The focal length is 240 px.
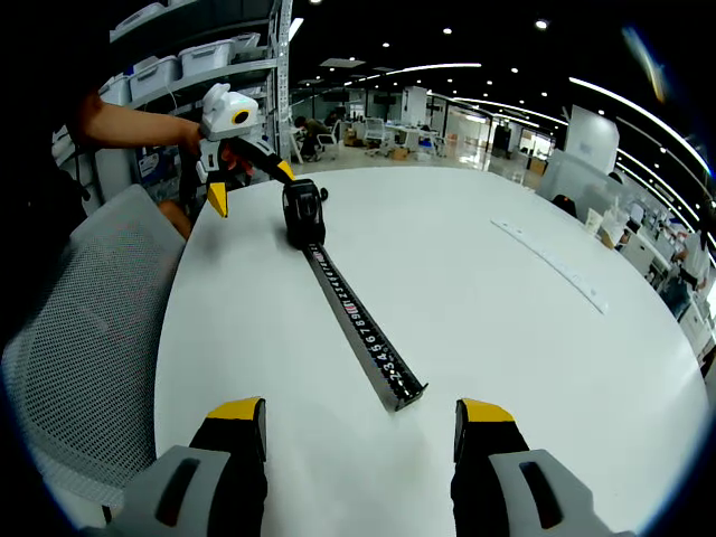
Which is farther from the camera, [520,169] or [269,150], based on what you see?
[520,169]

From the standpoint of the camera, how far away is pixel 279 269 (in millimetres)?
270

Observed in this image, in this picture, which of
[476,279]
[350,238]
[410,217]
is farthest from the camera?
[410,217]

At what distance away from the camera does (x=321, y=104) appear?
428.3 centimetres

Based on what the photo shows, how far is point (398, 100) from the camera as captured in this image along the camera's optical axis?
4316 millimetres

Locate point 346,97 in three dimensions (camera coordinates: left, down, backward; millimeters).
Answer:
(349, -4364, -4263)

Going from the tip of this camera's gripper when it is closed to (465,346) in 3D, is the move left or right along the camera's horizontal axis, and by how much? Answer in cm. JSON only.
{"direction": "right", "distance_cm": 9.3}

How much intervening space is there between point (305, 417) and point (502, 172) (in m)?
5.36

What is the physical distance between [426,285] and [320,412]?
0.17m

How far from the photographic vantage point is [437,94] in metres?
4.08

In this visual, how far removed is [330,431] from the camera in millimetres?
140

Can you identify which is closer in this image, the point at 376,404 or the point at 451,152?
the point at 376,404

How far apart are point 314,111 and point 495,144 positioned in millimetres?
4262

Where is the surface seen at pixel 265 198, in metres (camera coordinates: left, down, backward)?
(0.216, -0.195, -0.480)

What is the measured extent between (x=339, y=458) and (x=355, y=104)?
6074 millimetres

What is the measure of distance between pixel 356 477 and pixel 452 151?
555.0 centimetres

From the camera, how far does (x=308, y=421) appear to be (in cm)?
14.4

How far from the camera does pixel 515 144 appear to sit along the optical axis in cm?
399.1

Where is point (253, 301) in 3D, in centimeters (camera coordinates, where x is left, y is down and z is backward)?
(11.1, 1.7, -22.6)

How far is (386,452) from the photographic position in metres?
0.13

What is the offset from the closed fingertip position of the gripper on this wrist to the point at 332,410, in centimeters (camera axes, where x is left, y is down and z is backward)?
(2.4, 2.8, -2.7)

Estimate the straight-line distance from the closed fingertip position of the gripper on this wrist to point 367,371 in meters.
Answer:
0.05

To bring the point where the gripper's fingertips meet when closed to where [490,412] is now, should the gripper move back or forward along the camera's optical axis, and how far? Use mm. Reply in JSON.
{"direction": "back", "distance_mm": 44}

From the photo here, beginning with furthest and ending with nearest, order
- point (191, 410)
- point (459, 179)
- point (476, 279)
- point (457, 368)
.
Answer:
point (459, 179) → point (476, 279) → point (457, 368) → point (191, 410)

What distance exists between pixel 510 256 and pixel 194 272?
1.569 ft

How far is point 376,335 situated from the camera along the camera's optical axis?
19.4cm

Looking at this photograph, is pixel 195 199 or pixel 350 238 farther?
pixel 195 199
